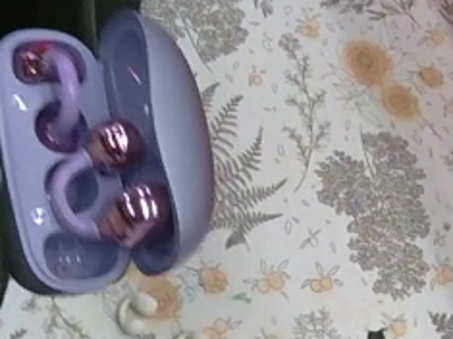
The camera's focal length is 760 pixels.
Compute the depth of the lavender charging case in camera coordinates. (in meters) Leave out the unit. 0.173
What's the lavender charging case's width in meters? Leave out the unit. 0.048
